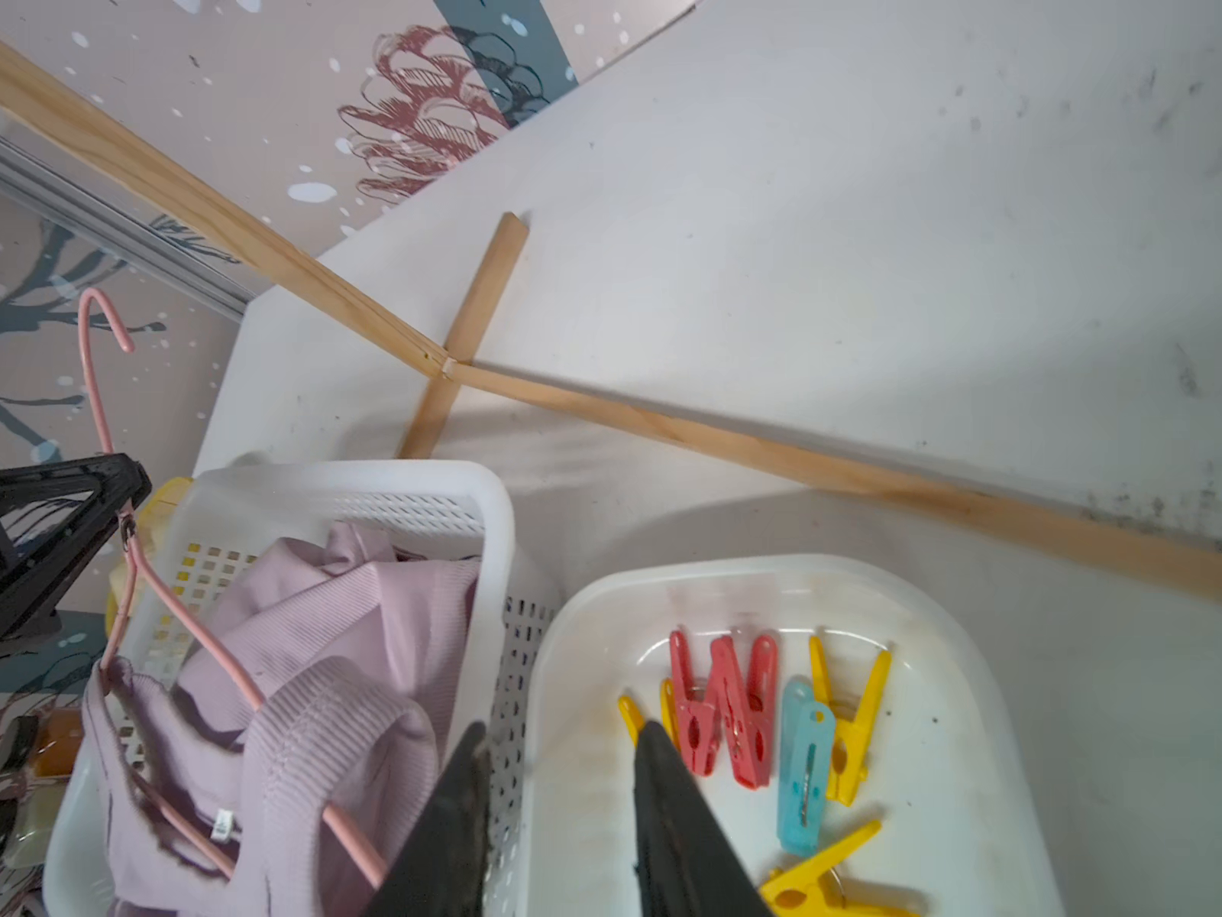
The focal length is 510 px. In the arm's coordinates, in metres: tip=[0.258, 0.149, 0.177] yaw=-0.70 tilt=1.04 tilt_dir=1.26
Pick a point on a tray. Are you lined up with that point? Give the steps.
Tray: pixel (932, 792)
Going straight down, the gripper lands at: (766, 739)
Error right in the picture ≈ 0.054 m
Error up in the picture ≈ -0.016 m
Picture right, in the arm's axes = (cos(yaw), sin(yaw)) = (cos(-0.70), sin(-0.70)) = (0.765, -0.644)
Picture up, in the arm's axes = (-sin(yaw), cos(yaw)) = (0.644, 0.765)
Move = error right × picture right + error up × picture up = 0.054 × (0.765, -0.644) + (-0.016) × (0.644, 0.765) = (0.031, -0.047) m
New position = tip + move = (0.258, 0.149) + (0.031, -0.047) = (0.289, 0.102) m
Distance to move = √(0.031² + (-0.047)²) = 0.056 m
Lined up (within 0.02 m)? 0.056 ≥ 0.02, so no
